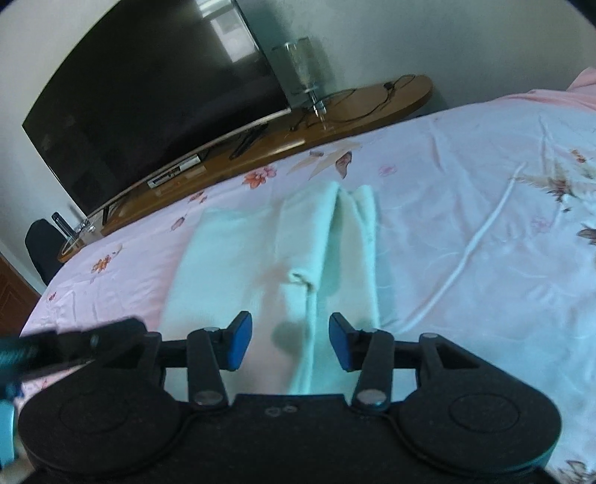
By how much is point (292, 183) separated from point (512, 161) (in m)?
0.301

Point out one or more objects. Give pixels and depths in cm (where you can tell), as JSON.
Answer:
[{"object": "glass lamp", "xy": [304, 71]}, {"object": "pink floral bed sheet", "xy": [466, 223], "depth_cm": 21.5}, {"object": "small pale white garment", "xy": [298, 253]}]

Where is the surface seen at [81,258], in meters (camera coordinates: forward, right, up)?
(0.600, -0.575, -0.021)

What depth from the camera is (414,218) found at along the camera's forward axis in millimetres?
246

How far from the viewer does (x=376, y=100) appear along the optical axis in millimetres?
752

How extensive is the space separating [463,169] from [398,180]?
0.082m

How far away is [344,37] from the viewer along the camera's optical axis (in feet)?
2.544

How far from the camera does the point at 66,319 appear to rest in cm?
40.6

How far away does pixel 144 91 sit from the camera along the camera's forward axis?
0.751 meters

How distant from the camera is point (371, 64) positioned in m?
0.834

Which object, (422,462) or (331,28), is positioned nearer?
(422,462)

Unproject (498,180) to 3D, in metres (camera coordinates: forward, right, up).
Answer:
(0.229, 0.223, 0.076)

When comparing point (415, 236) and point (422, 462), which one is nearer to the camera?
point (422, 462)

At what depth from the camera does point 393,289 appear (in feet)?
0.662

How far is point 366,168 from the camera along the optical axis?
0.341 metres

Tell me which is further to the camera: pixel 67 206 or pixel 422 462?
pixel 67 206

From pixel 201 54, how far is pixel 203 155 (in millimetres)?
400

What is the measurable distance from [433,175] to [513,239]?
12.7 centimetres
